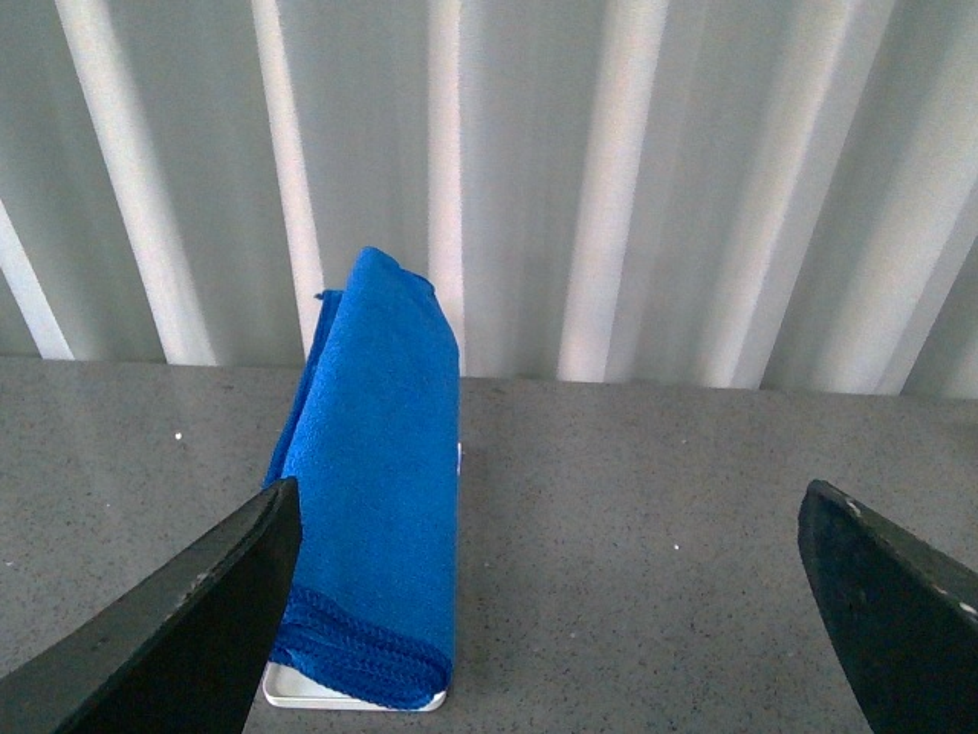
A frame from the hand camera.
### Need the left-right offset of the towel at pixel column 369, row 444 wrt the fingertips. Roughly is fine.
Left: 7 centimeters.

### how far do I still have to push forward to be even with the towel at pixel column 369, row 444
Roughly is fine.
About 18 centimeters.

